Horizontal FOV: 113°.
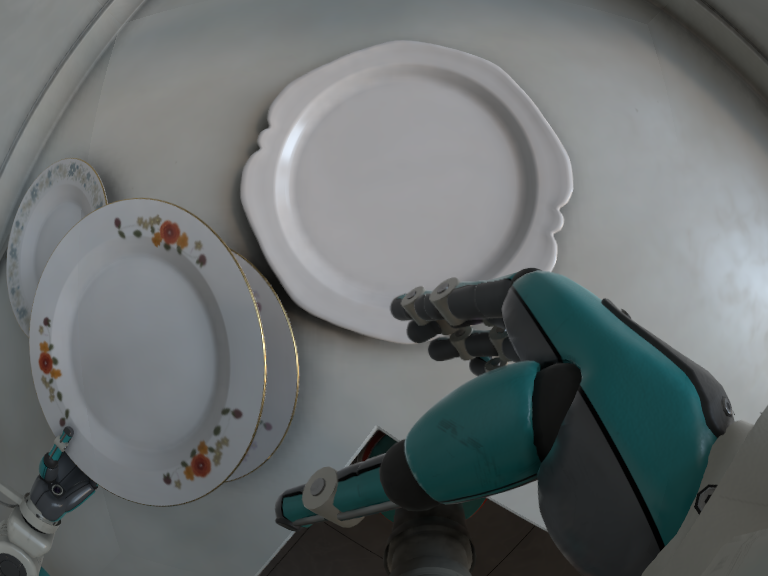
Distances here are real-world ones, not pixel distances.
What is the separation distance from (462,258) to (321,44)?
26.4cm

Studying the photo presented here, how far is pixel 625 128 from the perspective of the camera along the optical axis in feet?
1.021

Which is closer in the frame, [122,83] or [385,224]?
[385,224]

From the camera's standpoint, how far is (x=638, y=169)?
0.308 meters

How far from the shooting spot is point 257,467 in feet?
0.984

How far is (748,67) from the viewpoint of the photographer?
278mm

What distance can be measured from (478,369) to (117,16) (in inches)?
24.56

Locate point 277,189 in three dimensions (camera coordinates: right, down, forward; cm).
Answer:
(-9.3, -8.6, 32.3)

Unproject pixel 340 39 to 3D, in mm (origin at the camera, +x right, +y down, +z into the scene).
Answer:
(-45, -256, 344)

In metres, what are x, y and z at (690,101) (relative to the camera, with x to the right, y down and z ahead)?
(0.341, -0.208, 0.304)

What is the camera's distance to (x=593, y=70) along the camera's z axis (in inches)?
12.49

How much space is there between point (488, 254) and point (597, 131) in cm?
17.1

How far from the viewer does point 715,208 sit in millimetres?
297

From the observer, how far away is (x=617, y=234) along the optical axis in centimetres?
30.8

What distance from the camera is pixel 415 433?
0.064m

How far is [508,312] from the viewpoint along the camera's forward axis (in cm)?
7.6

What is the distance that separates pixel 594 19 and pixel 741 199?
259 millimetres

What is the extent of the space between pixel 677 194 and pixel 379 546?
1259 mm

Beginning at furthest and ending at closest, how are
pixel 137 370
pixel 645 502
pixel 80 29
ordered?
pixel 80 29 > pixel 137 370 > pixel 645 502

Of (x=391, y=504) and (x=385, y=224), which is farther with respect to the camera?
(x=385, y=224)

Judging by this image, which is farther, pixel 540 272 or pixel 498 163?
pixel 498 163

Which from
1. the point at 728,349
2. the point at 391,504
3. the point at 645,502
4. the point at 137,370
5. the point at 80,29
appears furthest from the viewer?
the point at 80,29

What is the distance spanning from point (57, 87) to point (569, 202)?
0.648m
